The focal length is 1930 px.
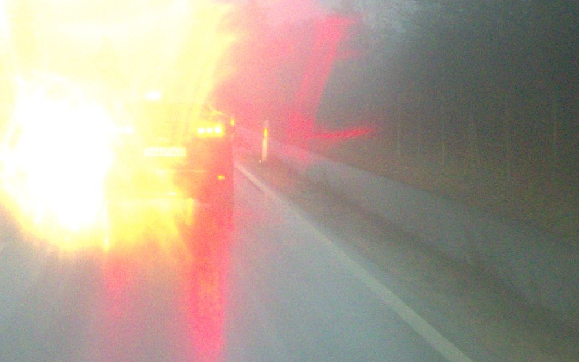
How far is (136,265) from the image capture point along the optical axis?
2347cm

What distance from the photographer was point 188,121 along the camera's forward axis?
23381 millimetres

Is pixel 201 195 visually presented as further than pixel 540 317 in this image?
Yes

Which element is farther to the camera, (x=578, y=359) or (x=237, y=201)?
(x=237, y=201)

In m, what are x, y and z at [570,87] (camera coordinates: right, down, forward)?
(5.43, -1.80, 37.68)

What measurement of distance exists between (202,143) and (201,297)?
6.16 feet

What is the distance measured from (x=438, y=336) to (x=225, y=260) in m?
10.9

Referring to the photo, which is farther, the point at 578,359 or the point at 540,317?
the point at 540,317

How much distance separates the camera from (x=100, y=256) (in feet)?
76.3

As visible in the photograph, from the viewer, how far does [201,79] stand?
23451 millimetres

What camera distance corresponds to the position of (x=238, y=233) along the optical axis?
23469 mm

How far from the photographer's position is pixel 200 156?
23395 mm

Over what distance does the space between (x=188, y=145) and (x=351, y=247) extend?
3.92 m

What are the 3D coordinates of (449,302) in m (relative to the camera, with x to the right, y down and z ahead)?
(1.28, 0.97, 15.66)

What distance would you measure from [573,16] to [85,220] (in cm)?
1467

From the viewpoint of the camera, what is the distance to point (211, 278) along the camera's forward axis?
76.9ft

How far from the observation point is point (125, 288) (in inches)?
923

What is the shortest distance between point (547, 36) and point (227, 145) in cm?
1481

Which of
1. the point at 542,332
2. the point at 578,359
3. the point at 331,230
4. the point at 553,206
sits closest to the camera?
the point at 578,359

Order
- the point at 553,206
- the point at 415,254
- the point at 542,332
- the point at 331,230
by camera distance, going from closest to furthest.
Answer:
1. the point at 542,332
2. the point at 415,254
3. the point at 331,230
4. the point at 553,206

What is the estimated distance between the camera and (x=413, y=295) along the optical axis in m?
15.2

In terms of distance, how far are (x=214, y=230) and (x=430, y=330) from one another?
10.2 m

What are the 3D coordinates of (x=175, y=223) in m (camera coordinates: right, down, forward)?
(-1.39, 0.52, 23.61)
